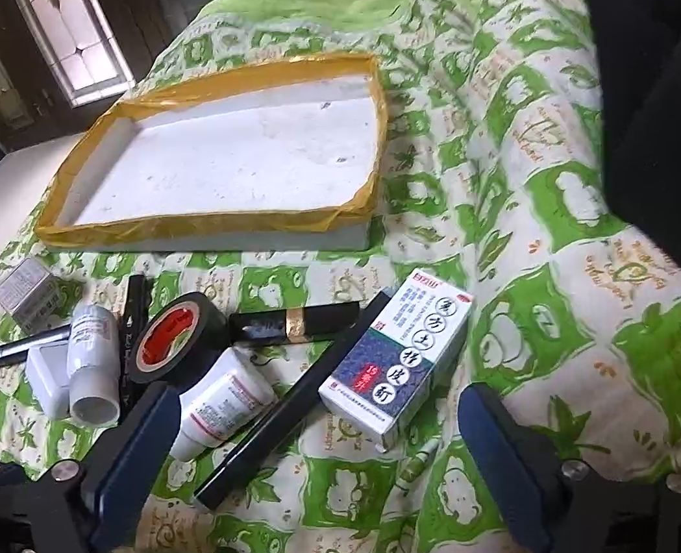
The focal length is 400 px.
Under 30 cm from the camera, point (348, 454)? yes
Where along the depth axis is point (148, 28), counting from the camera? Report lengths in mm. 1176 mm
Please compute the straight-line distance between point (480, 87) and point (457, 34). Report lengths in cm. 16.9 cm
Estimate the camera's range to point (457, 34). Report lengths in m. 0.323 m
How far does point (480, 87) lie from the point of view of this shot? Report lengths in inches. 8.2 in
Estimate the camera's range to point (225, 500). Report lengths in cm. 16.7 cm
